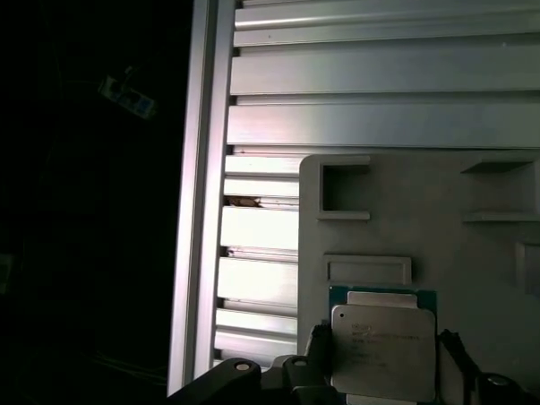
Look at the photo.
1. From the camera, how far is the cpu at (x=383, y=347)? Reply in plain English.
The cpu at (x=383, y=347) appears at a camera distance of 6.0 inches.
2. Find the distance between the spot at (x=255, y=351) and the camera. Reply in plain English.
The range from the camera to the spot at (x=255, y=351) is 10.2 inches.
3. How far away from the viewer does the spot at (x=337, y=331) sit? Reply in plain English.
From the lens, the spot at (x=337, y=331) is about 6.3 inches away.
